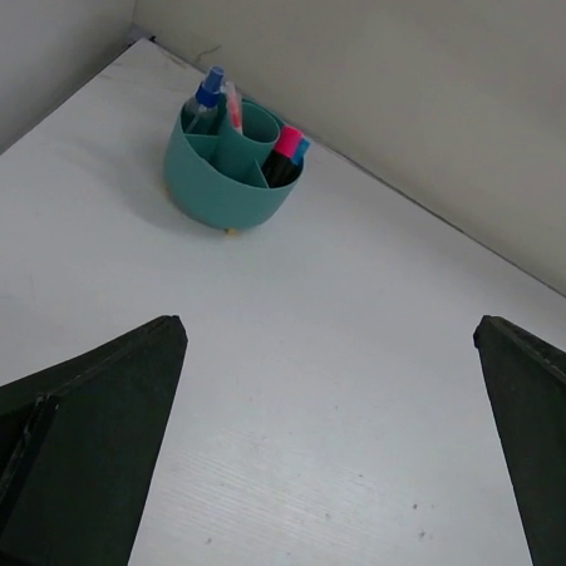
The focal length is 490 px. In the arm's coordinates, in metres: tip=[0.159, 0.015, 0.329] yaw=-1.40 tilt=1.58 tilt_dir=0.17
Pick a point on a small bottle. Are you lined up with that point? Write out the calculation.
Small bottle: at (200, 111)
Spot straight below the gripper: (123, 535)
Gap right in the picture ≈ -0.048 m, ignoring height (the point only appears right of the landing spot because of the viewpoint)
Gap up in the picture ≈ 0.375 m
Picture right, in the arm's axes = (cos(yaw), sin(yaw)) = (cos(-1.40), sin(-1.40)) = (0.170, -0.985)
Picture up, in the arm's axes = (-sin(yaw), cos(yaw)) = (0.985, 0.170)
Move = gap right × picture right + gap up × picture up = -0.048 × (0.170, -0.985) + 0.375 × (0.985, 0.170) = (0.361, 0.111) m
Goal = tip + move = (0.159, 0.015) + (0.361, 0.111) = (0.520, 0.126) m
Distance to move = √(0.361² + 0.111²) = 0.378 m
Lined up (within 0.02 m)? 0.378 ≥ 0.02, so no
